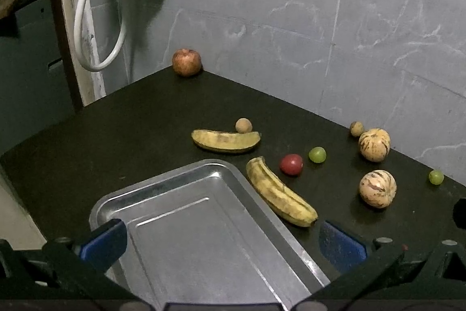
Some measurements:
To make space for a caption beside the banana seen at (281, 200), away from the small round tan fruit seen at (376, 185), should the image be padded on the right or left edge?
Left
Which image half, right or left, should the arm drop a lid in so it shares a side with the small round tan fruit seen at (376, 185)?
Right
